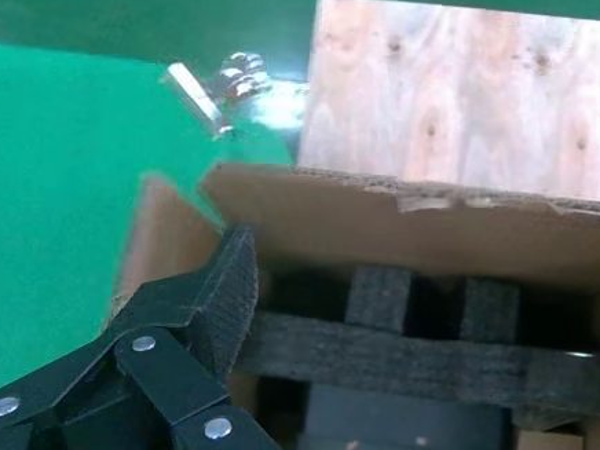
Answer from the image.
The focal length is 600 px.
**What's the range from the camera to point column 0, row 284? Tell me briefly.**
I'd estimate 497mm.

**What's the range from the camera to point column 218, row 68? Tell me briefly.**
I'd estimate 506mm.

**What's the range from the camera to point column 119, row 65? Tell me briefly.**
I'd estimate 516mm.

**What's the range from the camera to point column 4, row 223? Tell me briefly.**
I'd estimate 506mm.

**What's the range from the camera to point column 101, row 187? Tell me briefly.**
I'd estimate 499mm.

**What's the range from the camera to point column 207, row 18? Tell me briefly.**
I'd estimate 515mm.

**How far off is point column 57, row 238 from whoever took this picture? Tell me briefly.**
Point column 57, row 238 sits about 497mm away.

